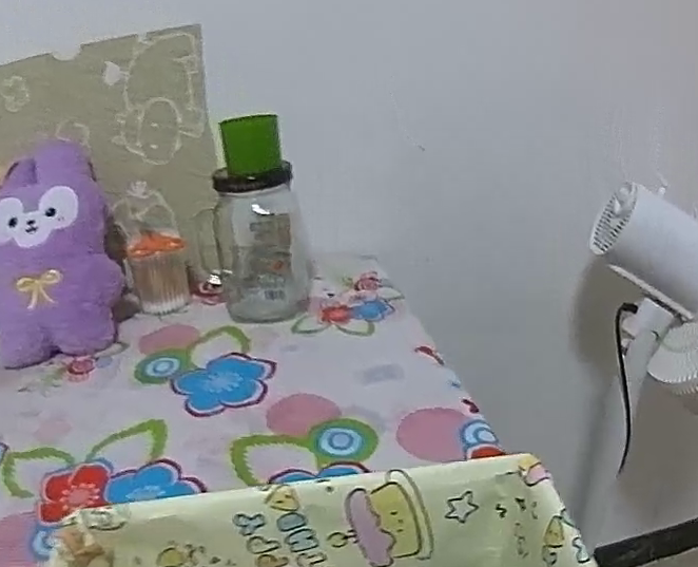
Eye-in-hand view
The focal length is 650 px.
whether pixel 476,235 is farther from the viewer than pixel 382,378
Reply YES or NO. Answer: YES
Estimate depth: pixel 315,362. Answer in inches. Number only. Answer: 20.8
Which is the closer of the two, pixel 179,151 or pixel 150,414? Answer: pixel 150,414
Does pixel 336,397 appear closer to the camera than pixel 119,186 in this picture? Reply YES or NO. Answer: YES
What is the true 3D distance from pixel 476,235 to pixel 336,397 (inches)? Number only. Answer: 14.5
